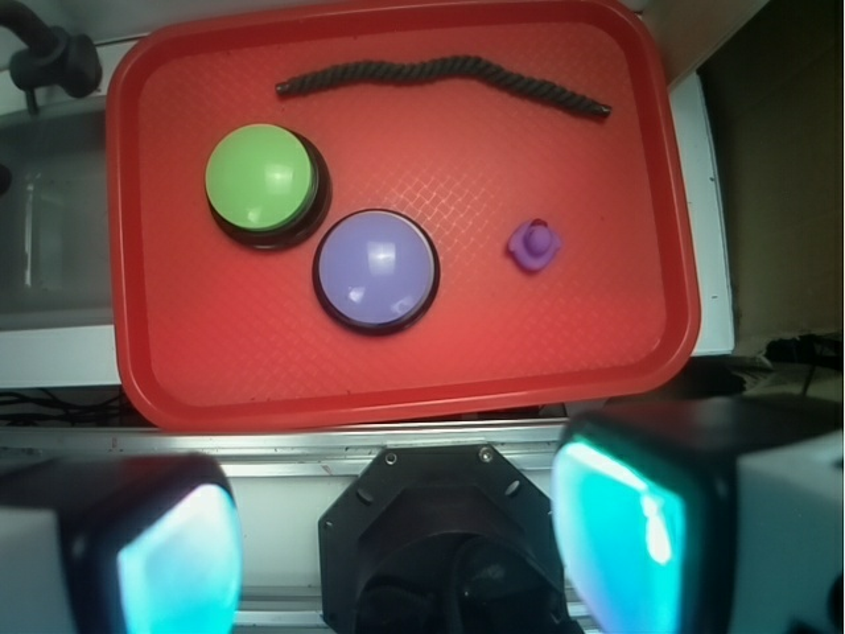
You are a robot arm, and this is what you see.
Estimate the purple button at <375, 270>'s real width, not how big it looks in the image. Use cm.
Roughly 8.3 cm.
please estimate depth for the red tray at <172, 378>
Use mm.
Approximately 308 mm.
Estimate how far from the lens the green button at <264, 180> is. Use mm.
It's about 282 mm away.
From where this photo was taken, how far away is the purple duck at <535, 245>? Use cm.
Looks like 29.0 cm.
